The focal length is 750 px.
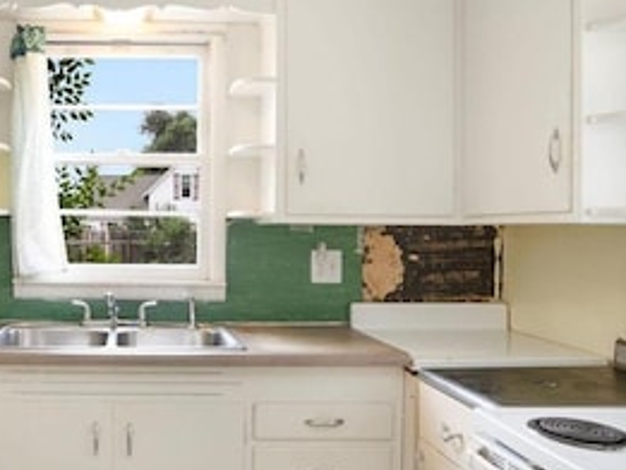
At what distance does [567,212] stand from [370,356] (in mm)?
675

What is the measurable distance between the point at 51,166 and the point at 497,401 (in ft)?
5.72

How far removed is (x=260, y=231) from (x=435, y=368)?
36.5 inches

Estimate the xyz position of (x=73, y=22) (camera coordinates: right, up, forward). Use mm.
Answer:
(-936, 830, 2832)

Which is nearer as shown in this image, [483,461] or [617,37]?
[483,461]

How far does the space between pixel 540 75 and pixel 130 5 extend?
1.31 m

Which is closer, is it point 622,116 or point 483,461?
point 483,461

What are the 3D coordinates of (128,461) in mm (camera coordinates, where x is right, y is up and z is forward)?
(-569, -701, 2228)

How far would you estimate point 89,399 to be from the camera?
2.21 metres

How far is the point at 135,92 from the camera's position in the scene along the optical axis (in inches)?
116

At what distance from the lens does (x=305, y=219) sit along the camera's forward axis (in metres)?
2.72

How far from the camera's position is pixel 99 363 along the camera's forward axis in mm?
2197

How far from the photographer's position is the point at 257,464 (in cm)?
233

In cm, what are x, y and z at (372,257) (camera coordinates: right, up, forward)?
(21, -9, 305)

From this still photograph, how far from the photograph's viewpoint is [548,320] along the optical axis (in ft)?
9.40

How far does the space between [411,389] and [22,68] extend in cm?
178

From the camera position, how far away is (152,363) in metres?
2.23

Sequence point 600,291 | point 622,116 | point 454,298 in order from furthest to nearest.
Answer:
point 454,298 > point 600,291 > point 622,116

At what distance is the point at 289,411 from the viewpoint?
236 cm

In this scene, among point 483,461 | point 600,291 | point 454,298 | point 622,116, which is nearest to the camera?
point 483,461

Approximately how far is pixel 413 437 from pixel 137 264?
4.02 ft

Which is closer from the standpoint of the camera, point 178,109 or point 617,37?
point 617,37

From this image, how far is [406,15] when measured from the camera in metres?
2.80
